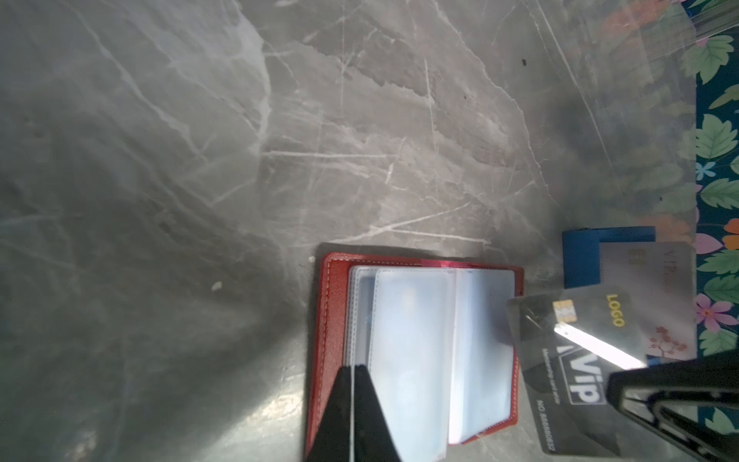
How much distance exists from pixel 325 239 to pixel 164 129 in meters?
0.072

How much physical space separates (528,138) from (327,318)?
203mm

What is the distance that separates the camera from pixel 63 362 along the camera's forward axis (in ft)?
0.258

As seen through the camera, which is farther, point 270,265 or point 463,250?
point 463,250

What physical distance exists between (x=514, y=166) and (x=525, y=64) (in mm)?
81

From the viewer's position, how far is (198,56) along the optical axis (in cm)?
9.8

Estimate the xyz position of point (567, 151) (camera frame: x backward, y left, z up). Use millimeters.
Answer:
(-235, -193, 70)

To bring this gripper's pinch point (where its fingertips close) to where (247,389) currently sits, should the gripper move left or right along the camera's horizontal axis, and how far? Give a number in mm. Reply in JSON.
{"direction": "left", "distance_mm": 43}

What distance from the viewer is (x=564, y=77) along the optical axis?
0.234 m

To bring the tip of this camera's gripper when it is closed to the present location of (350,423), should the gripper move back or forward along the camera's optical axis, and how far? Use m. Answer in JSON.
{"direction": "back", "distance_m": 0.026}

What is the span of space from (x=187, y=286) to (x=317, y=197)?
60mm

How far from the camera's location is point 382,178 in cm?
13.6

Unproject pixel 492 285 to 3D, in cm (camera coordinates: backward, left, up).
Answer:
(-16.9, -9.0, -3.2)

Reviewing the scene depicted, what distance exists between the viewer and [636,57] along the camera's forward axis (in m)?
0.325

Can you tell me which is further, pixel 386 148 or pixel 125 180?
pixel 386 148

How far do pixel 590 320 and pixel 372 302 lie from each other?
0.123 metres

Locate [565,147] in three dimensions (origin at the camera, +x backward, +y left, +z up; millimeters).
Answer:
(-233, -190, 72)

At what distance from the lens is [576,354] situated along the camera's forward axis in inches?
5.69

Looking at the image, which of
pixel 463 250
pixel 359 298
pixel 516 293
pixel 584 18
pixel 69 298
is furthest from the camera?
pixel 584 18

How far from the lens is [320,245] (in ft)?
0.391

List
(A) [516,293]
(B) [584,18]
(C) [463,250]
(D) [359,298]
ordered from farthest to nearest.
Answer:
(B) [584,18] → (A) [516,293] → (C) [463,250] → (D) [359,298]

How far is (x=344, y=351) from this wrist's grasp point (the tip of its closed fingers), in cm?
2.6

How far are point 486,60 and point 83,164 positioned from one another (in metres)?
0.224

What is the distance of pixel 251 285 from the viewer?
105 mm

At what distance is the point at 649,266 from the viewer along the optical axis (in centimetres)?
20.3

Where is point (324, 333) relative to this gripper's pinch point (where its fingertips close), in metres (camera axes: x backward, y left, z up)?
(-0.023, 0.014, 0.008)

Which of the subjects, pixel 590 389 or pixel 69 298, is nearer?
pixel 69 298
